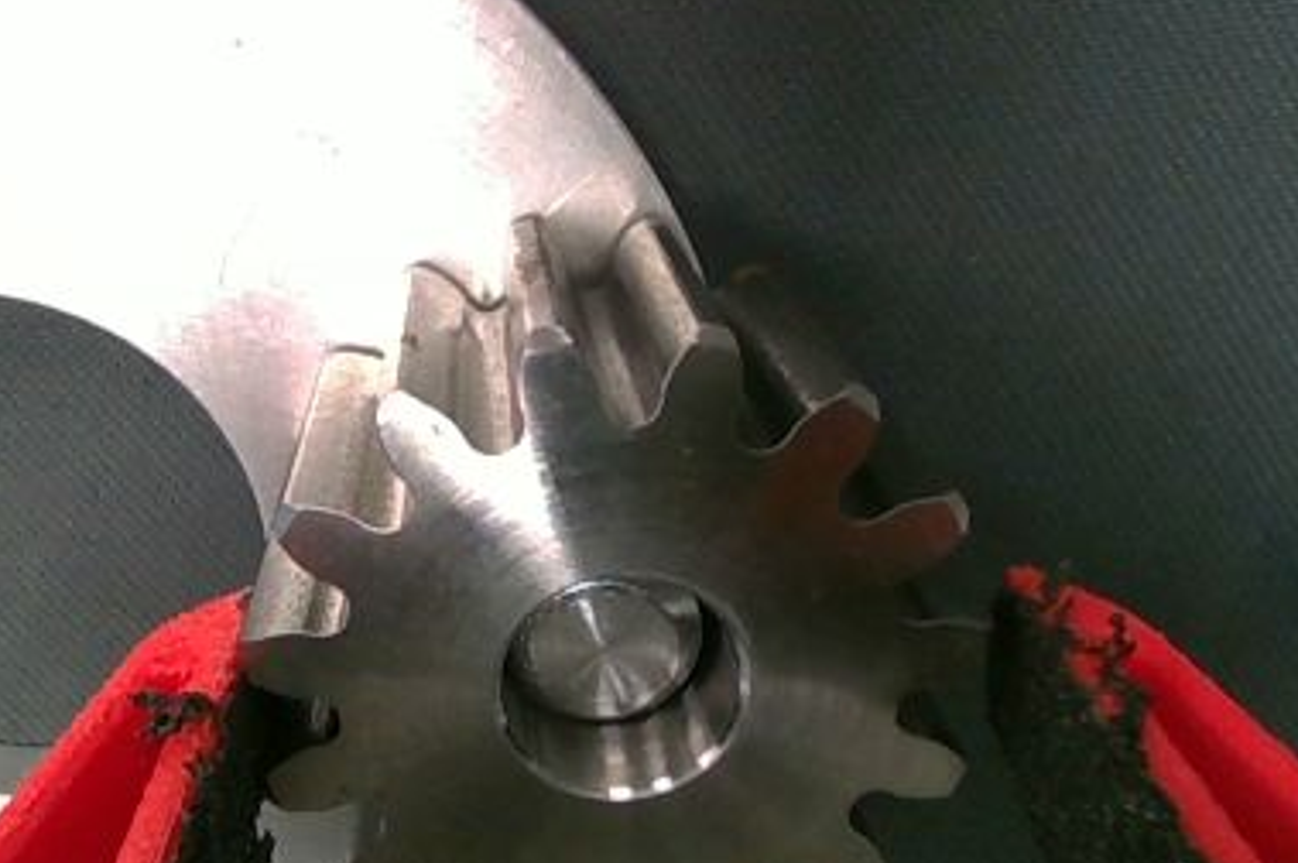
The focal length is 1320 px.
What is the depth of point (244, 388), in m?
0.114
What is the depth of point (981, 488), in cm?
12.7
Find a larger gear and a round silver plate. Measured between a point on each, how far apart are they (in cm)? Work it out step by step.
Larger gear: pixel (604, 635), depth ≈ 8.9 cm
Round silver plate: pixel (125, 63), depth ≈ 10.6 cm
Gap across the image ≈ 5.6 cm
Depth gap = 10.6 − 8.9 = 1.7 cm
Distance = √(gap across the image² + depth gap²) = √(5.6² + 1.7²) = 5.9 cm
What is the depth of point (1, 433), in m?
0.121
